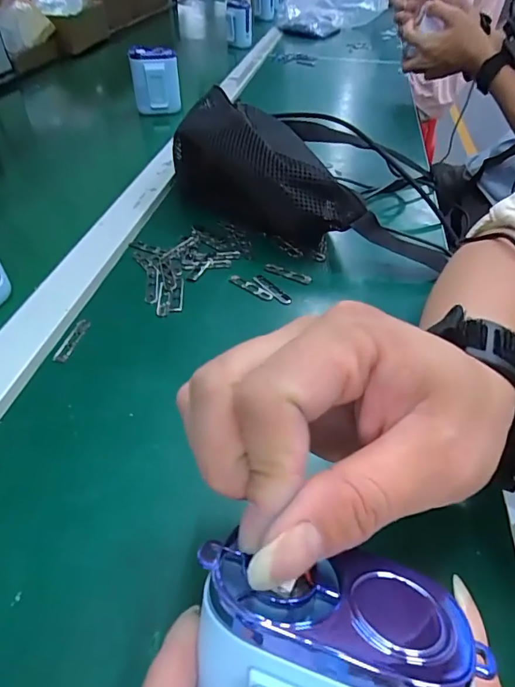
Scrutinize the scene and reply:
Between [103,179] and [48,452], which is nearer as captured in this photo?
[48,452]

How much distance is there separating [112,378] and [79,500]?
8.9 cm

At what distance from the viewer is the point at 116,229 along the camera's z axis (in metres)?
0.432

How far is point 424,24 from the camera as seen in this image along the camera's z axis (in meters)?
0.679

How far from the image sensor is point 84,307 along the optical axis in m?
0.342

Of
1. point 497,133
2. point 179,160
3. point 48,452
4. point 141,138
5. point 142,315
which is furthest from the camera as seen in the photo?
point 497,133

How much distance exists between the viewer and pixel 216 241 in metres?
0.417

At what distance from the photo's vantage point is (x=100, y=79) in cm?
106.1

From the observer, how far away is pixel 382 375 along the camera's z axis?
13.0cm

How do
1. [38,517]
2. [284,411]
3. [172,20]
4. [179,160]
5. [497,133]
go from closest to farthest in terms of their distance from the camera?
[284,411] → [38,517] → [179,160] → [497,133] → [172,20]

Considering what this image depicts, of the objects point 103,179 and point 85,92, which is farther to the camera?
point 85,92

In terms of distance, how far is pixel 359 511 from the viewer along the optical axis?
0.114 m

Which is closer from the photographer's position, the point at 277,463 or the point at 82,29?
the point at 277,463

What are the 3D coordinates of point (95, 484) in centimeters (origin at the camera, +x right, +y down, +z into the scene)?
(-8.7, 7.6, 23.4)

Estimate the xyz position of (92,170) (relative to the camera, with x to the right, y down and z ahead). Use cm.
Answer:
(-30.4, -31.8, 80.1)

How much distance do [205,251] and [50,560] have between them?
0.275 metres

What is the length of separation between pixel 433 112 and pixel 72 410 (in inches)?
73.74

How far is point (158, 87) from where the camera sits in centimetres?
65.6

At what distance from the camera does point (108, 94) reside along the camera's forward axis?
3.622 feet

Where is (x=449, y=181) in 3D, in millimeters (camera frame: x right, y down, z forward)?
(365, -308, 831)

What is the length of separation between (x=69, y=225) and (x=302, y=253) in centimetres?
57.7

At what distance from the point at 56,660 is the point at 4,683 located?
20 millimetres

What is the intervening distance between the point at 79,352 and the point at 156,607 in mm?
181
